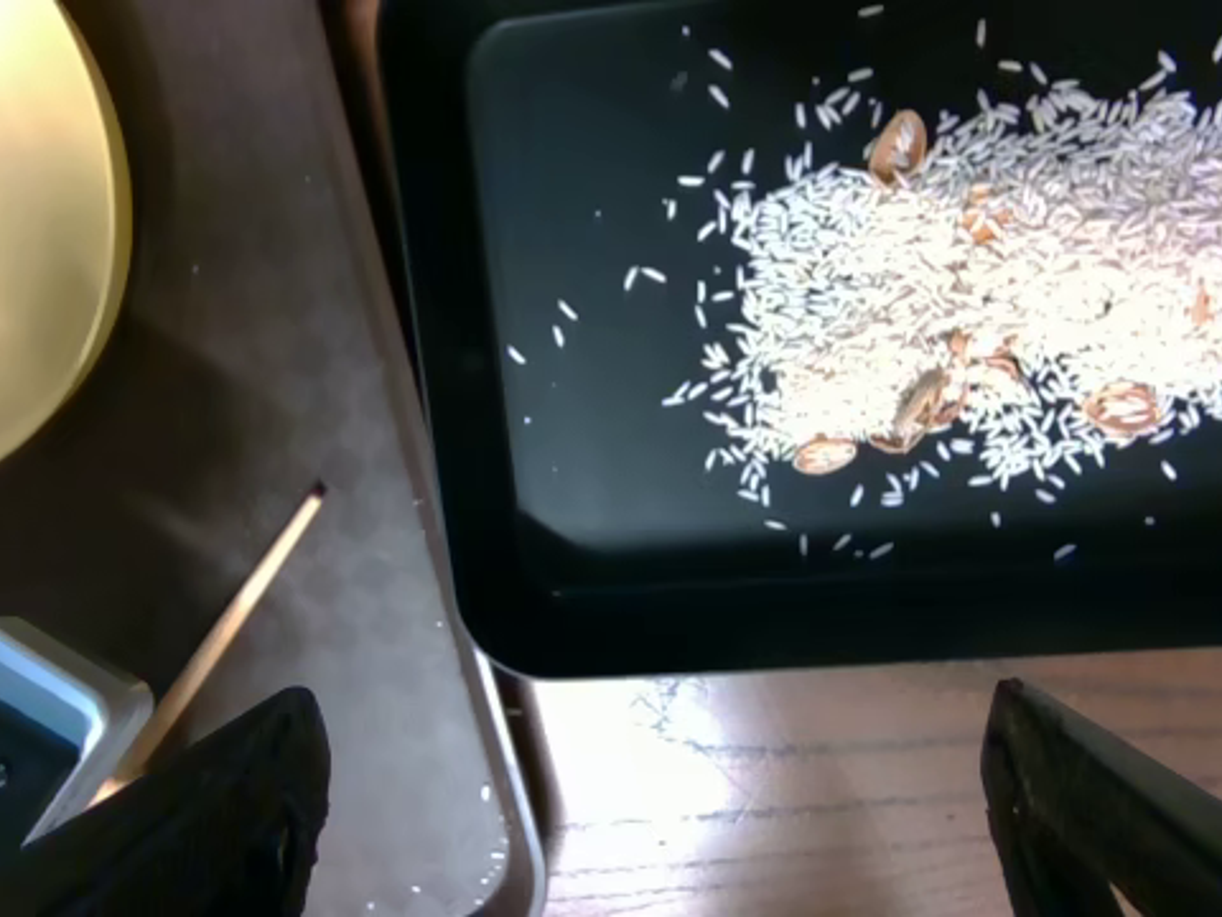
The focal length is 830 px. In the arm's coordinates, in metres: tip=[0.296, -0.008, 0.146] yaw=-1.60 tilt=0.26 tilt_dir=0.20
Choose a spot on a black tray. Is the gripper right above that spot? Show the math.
Black tray: at (627, 574)
Where the gripper would land: (673, 483)
Offset right in the picture ≈ -0.013 m
Offset up in the picture ≈ -0.028 m
Picture right, in the arm's axes = (cos(yaw), sin(yaw)) = (cos(-1.60), sin(-1.60)) = (-0.029, -1.000)
Picture up, in the arm's axes = (-sin(yaw), cos(yaw)) = (1.000, -0.029)
Move = offset right * picture right + offset up * picture up = -0.013 * (-0.029, -1.000) + (-0.028) * (1.000, -0.029) = (-0.028, 0.014) m
New position = tip + move = (0.296, -0.008) + (-0.028, 0.014) = (0.268, 0.006) m
Distance to move = sqrt((-0.028)^2 + 0.014^2) = 0.031 m
Lined up (within 0.02 m)? 0.031 >= 0.02, so no
